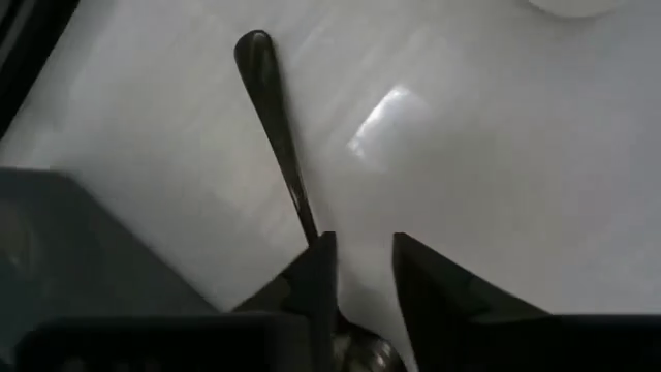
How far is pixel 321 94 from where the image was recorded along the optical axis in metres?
0.156

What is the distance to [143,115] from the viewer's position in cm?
17.9

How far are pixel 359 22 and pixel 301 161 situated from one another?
68mm

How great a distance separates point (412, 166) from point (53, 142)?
0.206 meters

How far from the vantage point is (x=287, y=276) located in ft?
0.244

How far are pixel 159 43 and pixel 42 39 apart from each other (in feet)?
0.235

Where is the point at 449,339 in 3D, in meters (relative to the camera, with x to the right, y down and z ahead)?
(0.023, 0.029, 0.065)

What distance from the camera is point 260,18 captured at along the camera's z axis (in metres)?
0.158

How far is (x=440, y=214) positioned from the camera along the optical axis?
0.151 meters

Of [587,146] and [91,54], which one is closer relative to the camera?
[587,146]

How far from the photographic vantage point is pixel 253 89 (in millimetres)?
159

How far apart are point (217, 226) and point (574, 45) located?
0.593ft

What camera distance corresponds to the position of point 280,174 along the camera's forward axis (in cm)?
16.6

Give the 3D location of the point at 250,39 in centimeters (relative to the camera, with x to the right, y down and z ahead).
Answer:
(-3.9, -7.1, 15.7)

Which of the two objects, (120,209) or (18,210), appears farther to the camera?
(120,209)

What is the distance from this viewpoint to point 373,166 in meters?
0.155

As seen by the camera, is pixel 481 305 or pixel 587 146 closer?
pixel 481 305

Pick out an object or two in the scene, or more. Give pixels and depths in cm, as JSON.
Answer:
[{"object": "bowl", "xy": [364, 355], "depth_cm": 16.4}, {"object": "black spoon", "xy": [279, 134], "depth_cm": 15.9}]
